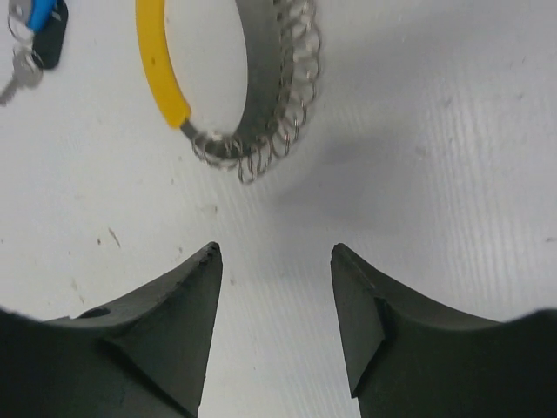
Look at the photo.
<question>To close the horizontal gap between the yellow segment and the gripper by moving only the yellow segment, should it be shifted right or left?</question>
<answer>right</answer>
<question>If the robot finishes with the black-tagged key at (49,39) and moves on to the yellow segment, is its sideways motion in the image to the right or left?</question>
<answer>right</answer>
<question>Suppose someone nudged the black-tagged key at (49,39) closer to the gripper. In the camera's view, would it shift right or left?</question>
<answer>right</answer>
